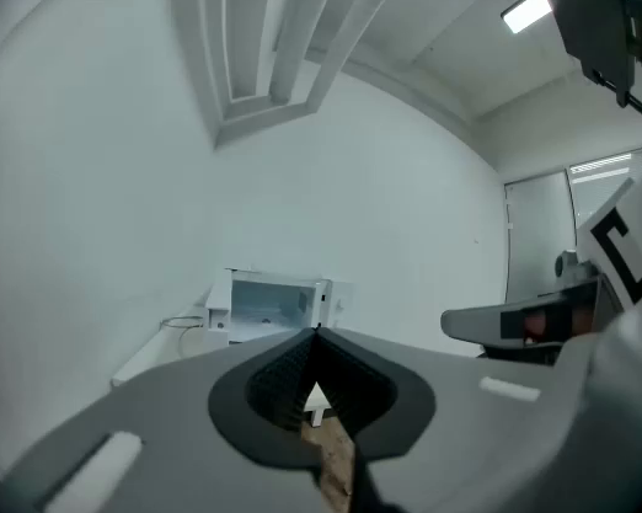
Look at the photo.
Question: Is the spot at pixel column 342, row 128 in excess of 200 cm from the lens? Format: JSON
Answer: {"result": false}

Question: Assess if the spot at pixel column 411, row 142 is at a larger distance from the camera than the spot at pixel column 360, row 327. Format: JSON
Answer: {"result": true}

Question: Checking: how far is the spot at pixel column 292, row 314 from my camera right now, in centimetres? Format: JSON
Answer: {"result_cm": 80.0}

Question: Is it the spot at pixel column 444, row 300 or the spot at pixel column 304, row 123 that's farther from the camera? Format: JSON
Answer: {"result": "spot at pixel column 444, row 300"}

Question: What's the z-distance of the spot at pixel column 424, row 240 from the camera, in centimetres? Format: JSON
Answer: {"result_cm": 123.0}

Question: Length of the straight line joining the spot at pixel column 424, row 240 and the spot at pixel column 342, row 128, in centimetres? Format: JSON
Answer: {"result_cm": 95.6}

